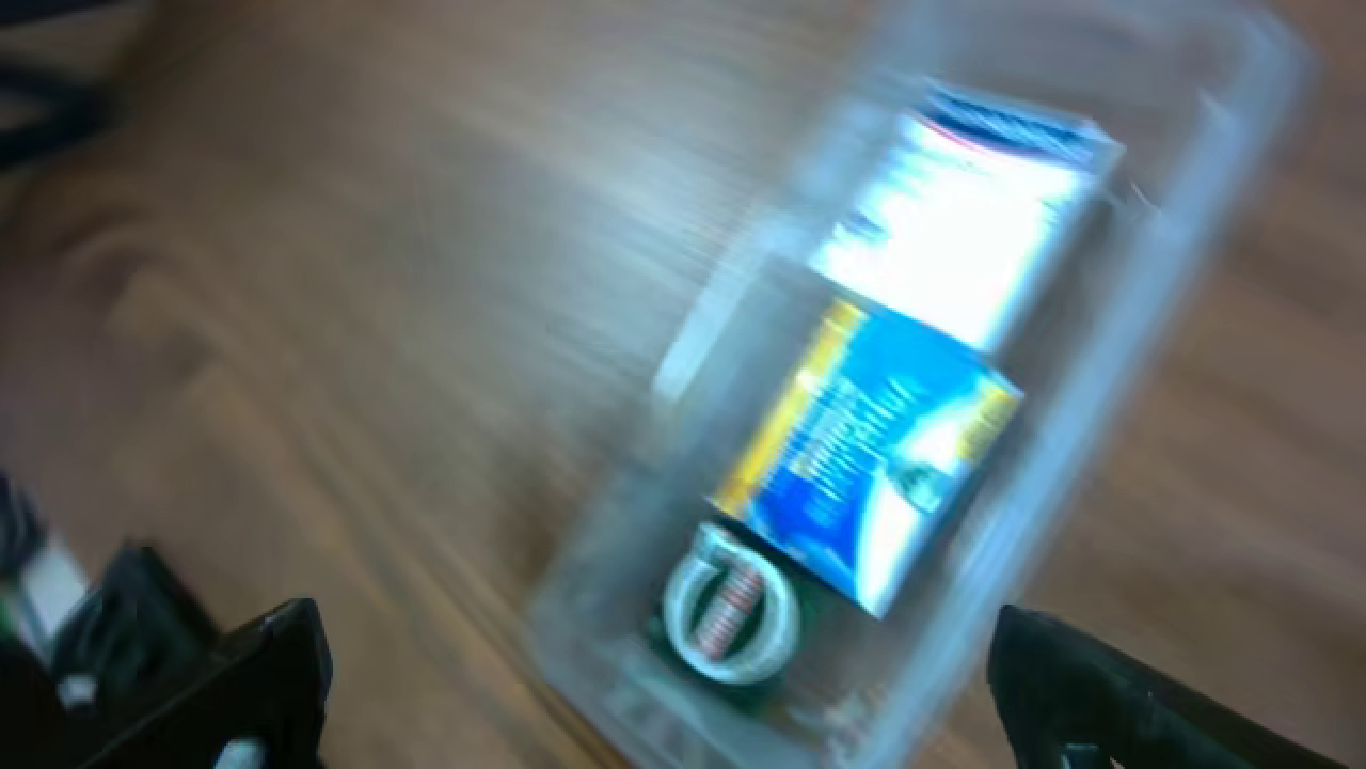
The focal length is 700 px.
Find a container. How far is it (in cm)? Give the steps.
Pixel: (1174, 67)
Opposite edges: (723, 259), (1084, 461)
Apparent span = √((1084 − 723)² + (461 − 259)²) = 414 px
Actual span ≈ 19.7 cm
Distance = focal length × actual span / apparent span = 700 × 19.7 / 414 = 33.3 cm
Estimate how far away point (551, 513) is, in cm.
36.9
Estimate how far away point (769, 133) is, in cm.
38.6
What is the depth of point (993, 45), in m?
0.360
